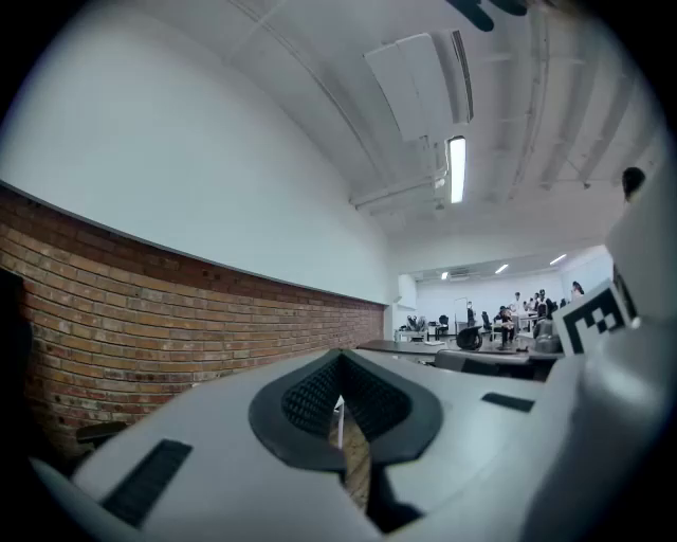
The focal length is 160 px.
### From this vantage point, how far off is pixel (434, 139)? [meters]
1.16

### From this vantage point, how far off is pixel (477, 260)? [meters]
2.66

### From this vantage point, how far off is pixel (293, 330)? [meters]
1.27

### From this vantage point, how far off is pixel (476, 314)? [meters]
5.60

### From this vantage point, how far off is pixel (478, 233)? [meters]
2.75

### From this vantage point, how far off is pixel (313, 360)? [meters]
0.09

